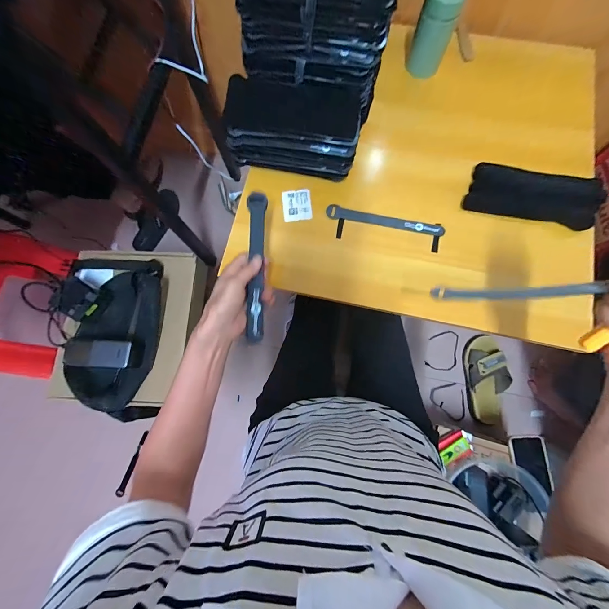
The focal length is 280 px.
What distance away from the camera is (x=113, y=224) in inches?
40.03

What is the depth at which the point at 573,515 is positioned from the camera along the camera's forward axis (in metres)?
0.280

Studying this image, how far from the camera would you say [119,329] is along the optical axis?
0.585 m

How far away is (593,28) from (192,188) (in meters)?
1.153

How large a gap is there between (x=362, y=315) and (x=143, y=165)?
3.221ft

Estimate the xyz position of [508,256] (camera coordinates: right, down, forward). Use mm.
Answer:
(314, -74, 431)

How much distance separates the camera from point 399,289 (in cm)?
46.1

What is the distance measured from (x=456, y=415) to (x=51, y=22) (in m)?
1.257

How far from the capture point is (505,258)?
0.432m

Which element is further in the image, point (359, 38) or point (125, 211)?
point (125, 211)

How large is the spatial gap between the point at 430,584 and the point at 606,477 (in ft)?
0.772

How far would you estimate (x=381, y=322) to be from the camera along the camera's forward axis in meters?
0.571

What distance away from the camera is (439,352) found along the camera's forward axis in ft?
3.013

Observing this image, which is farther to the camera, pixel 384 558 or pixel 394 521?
pixel 394 521

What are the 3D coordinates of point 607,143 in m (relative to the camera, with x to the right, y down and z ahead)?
(0.807, -0.430, 0.746)

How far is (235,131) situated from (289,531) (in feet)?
1.636

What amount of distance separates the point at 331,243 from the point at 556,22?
76.4cm

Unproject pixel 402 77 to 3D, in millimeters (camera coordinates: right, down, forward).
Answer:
(205, -474, 585)

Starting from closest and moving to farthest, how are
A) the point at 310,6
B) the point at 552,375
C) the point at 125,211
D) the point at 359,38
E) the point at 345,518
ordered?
the point at 345,518, the point at 310,6, the point at 359,38, the point at 552,375, the point at 125,211

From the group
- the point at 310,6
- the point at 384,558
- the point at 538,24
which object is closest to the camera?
the point at 384,558

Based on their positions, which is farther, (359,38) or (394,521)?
(359,38)

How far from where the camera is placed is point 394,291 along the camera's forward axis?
1.518 feet

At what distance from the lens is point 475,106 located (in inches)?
22.53
